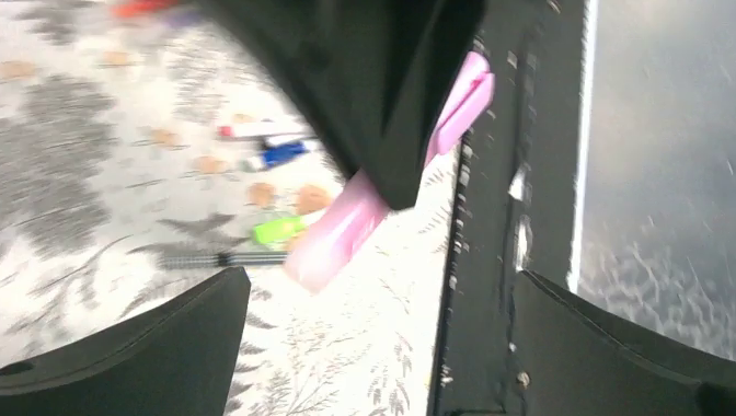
Operator: How much distance lies between the spot at pixel <509, 246> and the black rail located at <489, 313>, point to point, in centimeters? Number only.
Robot: 6.2
Operator: How much distance lies between the table located at <54, 170> and the spot at pixel <501, 261>, point to point, in centimeters? Number only.
Robot: 34.2
Operator: How much distance lies between the spot at pixel <506, 388> and the spot at pixel <403, 72>, point to point, in centimeters? Number only.
Robot: 33.3
Operator: How much distance lies between the spot at pixel <208, 125> and the spot at pixel <469, 7>, point to point, in centimeters? Number only.
Robot: 25.5
Operator: Looking at this photo, what's the depth of the spot at pixel <208, 125>, in centimeters? Number only.
Robot: 34.7
Operator: The table located at <54, 170> or the black rail located at <489, 313>: which one is farther away from the camera?
Robot: black rail
